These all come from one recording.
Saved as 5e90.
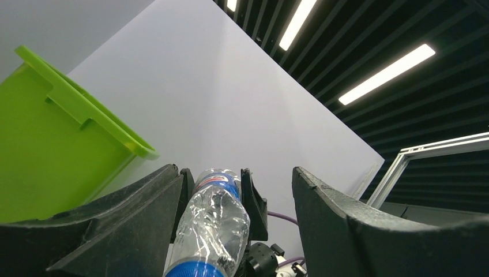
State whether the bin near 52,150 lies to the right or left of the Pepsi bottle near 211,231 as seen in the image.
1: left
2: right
1
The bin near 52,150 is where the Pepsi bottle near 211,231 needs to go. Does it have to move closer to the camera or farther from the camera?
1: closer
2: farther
2
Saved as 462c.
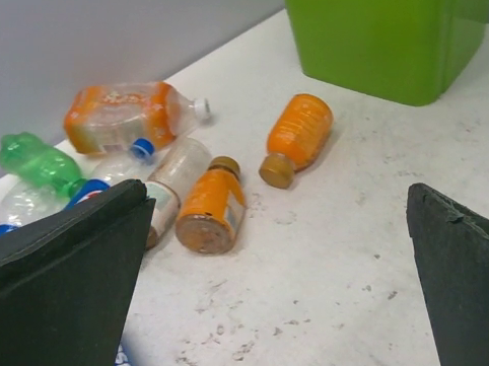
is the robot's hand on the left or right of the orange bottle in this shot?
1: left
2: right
1
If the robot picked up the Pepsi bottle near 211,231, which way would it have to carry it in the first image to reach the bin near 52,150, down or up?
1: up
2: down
1
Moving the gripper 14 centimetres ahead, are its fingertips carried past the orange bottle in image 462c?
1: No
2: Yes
1
